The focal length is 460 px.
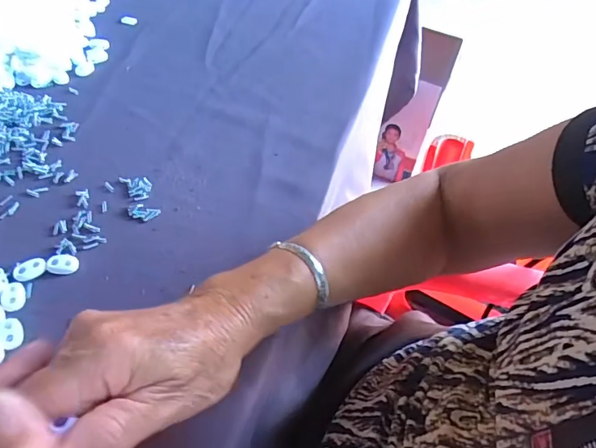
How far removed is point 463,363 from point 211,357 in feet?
0.509

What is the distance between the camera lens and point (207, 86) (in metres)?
0.523

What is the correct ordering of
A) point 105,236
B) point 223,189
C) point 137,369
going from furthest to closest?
point 223,189 → point 105,236 → point 137,369

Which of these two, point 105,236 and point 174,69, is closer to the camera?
point 105,236

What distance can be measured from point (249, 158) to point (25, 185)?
7.79 inches

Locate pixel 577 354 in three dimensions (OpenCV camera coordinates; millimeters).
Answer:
(123, 57, 203)

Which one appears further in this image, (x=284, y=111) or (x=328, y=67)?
(x=328, y=67)

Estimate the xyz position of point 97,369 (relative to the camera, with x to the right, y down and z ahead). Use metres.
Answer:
(-0.083, 0.060, 0.191)

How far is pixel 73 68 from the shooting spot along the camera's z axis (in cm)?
51.7

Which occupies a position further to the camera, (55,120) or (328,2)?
(328,2)

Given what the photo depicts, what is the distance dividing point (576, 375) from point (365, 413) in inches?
5.81

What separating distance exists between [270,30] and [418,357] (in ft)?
1.542

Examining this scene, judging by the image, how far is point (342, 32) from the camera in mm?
632

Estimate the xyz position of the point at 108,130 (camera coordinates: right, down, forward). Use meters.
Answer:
(-0.188, -0.093, 0.459)

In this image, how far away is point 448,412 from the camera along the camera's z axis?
0.829 ft

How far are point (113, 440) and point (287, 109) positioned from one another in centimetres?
38.3

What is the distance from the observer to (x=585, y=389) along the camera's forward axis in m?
0.193

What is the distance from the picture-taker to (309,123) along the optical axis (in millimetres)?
490

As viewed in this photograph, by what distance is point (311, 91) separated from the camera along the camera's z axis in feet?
1.715

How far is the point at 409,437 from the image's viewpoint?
0.873ft

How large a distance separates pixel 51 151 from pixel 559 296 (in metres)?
0.426

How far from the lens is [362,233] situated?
0.320m

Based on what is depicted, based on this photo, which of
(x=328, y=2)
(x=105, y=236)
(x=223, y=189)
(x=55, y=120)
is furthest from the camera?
(x=328, y=2)
